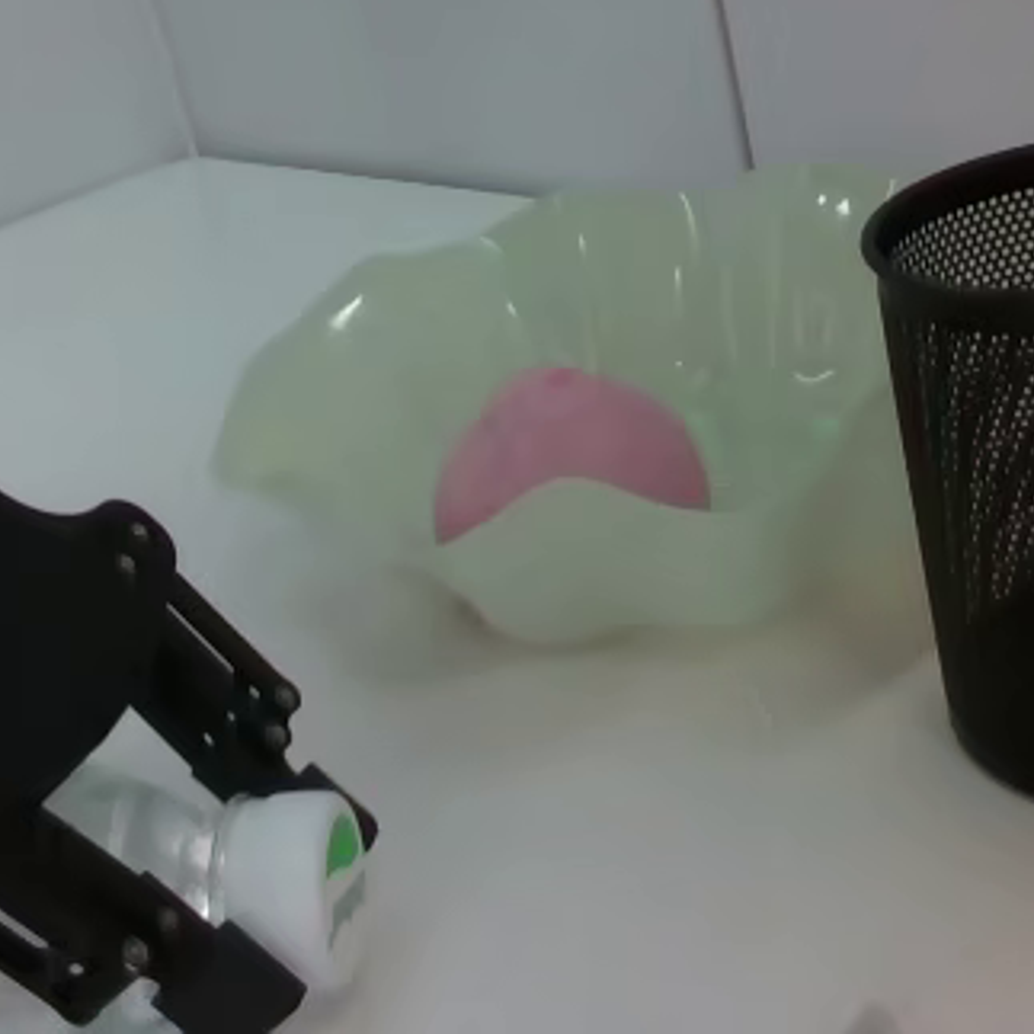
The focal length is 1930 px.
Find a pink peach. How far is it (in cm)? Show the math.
Position in the image: (558, 452)
Opposite edges: (445, 462), (686, 429)
Apparent span = √((686 - 445)² + (462 - 429)²) = 243 px
Actual span ≈ 5.9 cm
Distance = focal length × actual span / apparent span = 1930 × 5.9 / 243 = 46.9 cm
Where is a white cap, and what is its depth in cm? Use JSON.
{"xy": [312, 865], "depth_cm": 33.7}
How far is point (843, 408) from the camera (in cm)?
53.0
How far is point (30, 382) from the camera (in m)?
0.72
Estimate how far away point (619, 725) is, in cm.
41.7
